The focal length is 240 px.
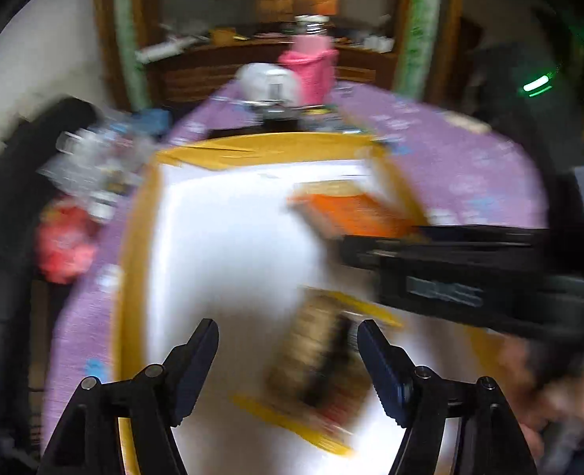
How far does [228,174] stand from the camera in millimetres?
239

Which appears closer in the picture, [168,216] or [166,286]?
[166,286]

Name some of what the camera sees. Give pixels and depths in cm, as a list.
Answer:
- dark-printed packet (321, 365): 13.8 cm

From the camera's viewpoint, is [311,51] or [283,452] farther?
[311,51]

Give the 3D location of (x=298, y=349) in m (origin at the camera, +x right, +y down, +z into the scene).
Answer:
(0.004, 0.071, 0.144)

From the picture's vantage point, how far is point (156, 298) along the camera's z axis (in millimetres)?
156

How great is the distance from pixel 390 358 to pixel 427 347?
9.9cm

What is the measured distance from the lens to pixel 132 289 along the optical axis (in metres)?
0.134

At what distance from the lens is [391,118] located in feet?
1.300

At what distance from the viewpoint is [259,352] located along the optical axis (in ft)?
0.464

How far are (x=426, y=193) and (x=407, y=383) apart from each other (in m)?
0.257

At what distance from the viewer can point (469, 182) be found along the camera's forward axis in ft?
0.973

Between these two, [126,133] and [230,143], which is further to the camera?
[126,133]

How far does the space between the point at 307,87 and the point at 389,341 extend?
399 mm

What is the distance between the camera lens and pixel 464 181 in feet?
0.970

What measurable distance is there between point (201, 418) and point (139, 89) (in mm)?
1610

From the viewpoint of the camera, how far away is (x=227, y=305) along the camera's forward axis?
0.160 meters

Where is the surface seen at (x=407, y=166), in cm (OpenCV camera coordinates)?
(15.9, -10.0, 29.7)
